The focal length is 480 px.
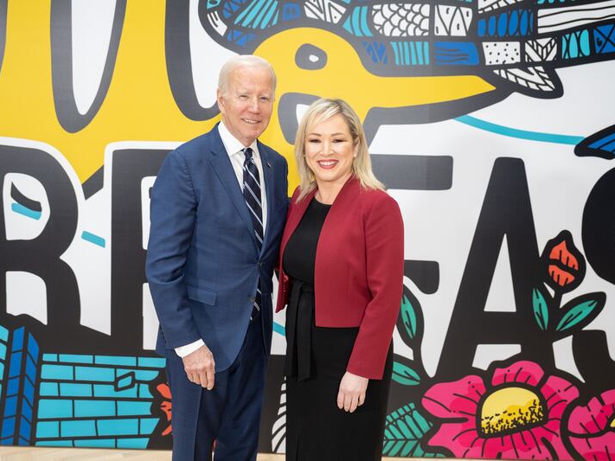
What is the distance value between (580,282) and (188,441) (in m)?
2.12

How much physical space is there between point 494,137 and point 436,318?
3.32ft

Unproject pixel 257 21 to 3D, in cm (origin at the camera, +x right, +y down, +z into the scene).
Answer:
(-26, -108, 249)

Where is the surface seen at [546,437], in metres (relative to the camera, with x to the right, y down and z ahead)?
(1.32, 1.14, 2.67)

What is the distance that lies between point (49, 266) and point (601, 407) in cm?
310

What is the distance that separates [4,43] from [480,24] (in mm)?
2475

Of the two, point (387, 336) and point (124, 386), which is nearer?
point (387, 336)

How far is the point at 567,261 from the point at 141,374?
7.81ft

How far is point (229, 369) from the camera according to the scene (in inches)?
71.4

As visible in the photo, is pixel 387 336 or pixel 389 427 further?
pixel 389 427

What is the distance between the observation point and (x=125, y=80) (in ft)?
8.24

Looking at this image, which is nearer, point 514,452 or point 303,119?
point 303,119

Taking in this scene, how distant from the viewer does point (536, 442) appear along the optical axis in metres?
2.67

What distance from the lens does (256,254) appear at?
1.77 metres

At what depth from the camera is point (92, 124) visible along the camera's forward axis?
253cm

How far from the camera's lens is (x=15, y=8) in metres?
2.49

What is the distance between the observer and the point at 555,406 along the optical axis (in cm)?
265

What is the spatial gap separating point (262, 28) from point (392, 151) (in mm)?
927

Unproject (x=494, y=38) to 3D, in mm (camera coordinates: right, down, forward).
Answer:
(965, -992, 2498)

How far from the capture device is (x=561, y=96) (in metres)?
2.51

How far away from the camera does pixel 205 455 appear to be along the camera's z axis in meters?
1.85
